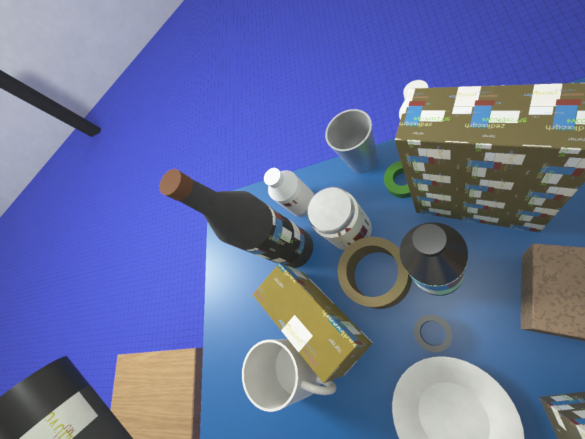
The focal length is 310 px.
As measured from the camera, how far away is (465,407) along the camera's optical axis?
390 mm

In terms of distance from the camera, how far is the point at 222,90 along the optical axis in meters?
2.316

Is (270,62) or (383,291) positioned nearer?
(383,291)

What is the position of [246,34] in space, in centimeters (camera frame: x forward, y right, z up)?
(240.2, -35.8, 145.1)

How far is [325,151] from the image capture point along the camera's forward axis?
1.732 metres

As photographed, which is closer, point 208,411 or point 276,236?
point 276,236

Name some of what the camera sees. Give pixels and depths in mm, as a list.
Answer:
- mug (278, 376): 508 mm
- box (311, 323): 420 mm
- jar (338, 217): 429 mm

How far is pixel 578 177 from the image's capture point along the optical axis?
0.271 m

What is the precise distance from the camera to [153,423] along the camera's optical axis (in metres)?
1.334

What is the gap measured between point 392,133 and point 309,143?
18.36 inches

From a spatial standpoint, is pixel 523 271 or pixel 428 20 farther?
pixel 428 20

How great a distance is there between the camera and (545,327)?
33.0 centimetres

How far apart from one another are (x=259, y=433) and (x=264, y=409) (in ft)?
0.430

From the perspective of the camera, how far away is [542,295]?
0.339m

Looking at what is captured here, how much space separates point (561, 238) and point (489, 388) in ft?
0.710

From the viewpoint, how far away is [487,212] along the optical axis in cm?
40.6

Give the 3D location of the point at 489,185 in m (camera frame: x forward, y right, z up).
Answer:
(0.335, 0.215, 0.037)

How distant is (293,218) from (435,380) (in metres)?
0.343
